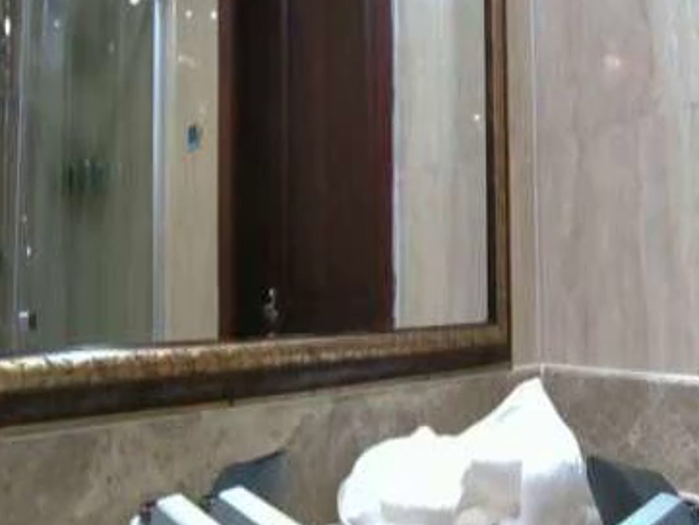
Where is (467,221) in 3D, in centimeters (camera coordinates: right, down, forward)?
(21.1, -5.4, 110.2)

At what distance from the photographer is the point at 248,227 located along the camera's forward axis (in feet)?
5.737

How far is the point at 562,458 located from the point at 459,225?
0.558m

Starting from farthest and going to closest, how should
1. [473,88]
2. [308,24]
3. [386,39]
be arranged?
[308,24] > [386,39] > [473,88]

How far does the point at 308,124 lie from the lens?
1632mm

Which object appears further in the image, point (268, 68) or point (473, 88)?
point (268, 68)

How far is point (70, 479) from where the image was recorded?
56.3 cm

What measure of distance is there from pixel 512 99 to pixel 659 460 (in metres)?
0.466

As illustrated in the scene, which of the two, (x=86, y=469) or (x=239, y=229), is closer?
(x=86, y=469)

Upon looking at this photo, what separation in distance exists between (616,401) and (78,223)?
2.499 feet

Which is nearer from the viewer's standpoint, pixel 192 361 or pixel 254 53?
pixel 192 361

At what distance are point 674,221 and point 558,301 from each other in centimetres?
20.0

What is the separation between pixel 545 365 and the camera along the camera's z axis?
960 millimetres

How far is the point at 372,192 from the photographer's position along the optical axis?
1.313 m

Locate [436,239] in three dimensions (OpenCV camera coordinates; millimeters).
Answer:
(163, -32, 1156)

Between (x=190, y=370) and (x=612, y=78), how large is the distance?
67.0 centimetres

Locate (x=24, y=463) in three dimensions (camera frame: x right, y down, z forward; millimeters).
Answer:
(-267, 125, 542)

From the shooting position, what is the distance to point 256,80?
70.04 inches

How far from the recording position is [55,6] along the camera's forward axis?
192.7cm

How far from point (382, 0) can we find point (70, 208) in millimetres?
699

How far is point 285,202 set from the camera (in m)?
1.697

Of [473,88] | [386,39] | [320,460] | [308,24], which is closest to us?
[320,460]

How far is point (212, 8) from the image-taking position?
187.1 centimetres
